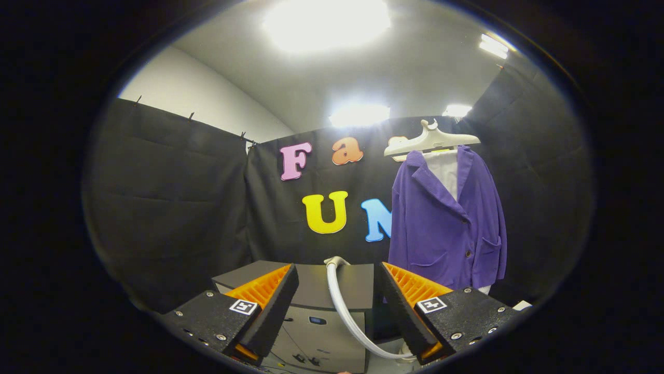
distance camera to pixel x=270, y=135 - 7.9 ft
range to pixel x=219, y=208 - 3.1 ft
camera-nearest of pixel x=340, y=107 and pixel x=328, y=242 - Pixel x=328, y=242
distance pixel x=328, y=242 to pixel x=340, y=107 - 8.5 ft
